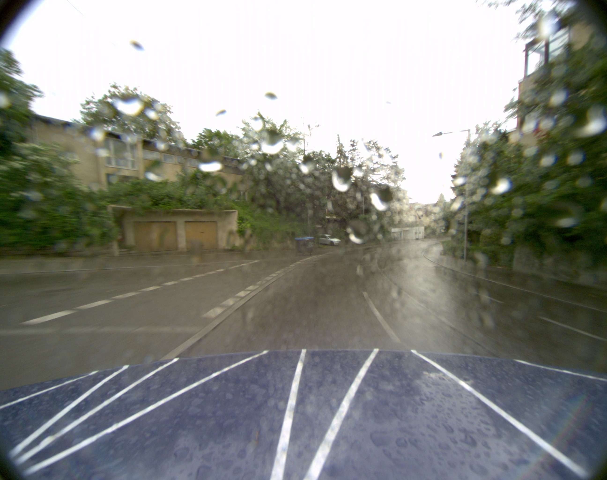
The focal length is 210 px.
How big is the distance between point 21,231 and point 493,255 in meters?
21.8

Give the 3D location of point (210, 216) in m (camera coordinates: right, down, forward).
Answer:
(-7.44, -2.08, 16.89)

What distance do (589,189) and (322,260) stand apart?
10.6 m

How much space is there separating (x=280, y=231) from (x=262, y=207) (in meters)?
8.64

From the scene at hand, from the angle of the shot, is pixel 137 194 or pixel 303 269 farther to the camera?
pixel 137 194

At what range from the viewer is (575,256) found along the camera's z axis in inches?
263

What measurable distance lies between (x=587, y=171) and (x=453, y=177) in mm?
13223

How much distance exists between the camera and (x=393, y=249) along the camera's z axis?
21.9 meters

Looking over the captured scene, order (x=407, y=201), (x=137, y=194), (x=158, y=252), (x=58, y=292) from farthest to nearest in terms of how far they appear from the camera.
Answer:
(x=407, y=201) > (x=158, y=252) > (x=137, y=194) > (x=58, y=292)

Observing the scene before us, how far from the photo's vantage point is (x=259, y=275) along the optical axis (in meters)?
8.98

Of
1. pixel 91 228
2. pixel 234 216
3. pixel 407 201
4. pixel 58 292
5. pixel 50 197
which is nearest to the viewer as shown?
pixel 58 292

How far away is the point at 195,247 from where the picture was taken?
16.3m

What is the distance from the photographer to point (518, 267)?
911 centimetres

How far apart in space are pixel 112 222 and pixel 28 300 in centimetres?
810

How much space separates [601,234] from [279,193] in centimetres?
2256

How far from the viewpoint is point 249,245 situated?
58.1 ft

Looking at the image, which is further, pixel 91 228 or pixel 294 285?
pixel 91 228

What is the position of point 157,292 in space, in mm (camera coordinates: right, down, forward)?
(-4124, 1406, 5994)

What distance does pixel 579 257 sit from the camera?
661cm

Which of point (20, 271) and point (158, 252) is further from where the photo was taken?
point (158, 252)

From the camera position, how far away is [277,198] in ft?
87.4

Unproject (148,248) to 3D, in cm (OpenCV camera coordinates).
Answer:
(-1044, 40, 1427)

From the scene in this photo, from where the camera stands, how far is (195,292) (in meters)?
6.09
